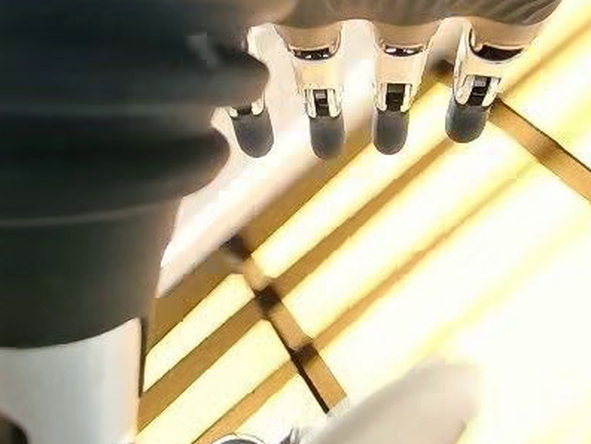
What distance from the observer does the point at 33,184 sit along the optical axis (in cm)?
7.7

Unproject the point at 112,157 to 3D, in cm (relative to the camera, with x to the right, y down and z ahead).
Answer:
(-2.7, -0.9, 7.4)

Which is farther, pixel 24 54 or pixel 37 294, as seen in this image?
pixel 37 294

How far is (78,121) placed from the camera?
0.069 metres

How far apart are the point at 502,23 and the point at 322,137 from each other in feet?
0.320

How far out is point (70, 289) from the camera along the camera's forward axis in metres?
0.096

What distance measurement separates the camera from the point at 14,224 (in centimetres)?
8.1

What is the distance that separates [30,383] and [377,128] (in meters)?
0.157

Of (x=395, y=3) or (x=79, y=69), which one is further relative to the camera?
(x=395, y=3)

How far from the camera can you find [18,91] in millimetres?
57

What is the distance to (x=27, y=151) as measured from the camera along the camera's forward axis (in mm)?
69

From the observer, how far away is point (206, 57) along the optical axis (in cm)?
6.6

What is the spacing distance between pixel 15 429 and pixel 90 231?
0.071 m

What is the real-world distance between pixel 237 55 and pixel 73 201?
35 mm

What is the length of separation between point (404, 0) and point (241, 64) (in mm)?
43

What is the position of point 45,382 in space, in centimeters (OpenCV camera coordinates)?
(-5.8, 3.8, 11.1)

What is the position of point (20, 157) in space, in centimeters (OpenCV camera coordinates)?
(-3.8, -0.9, 6.9)

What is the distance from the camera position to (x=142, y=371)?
0.434ft

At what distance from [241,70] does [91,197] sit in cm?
3.2

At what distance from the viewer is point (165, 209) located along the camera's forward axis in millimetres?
93

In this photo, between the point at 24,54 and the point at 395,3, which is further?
the point at 395,3
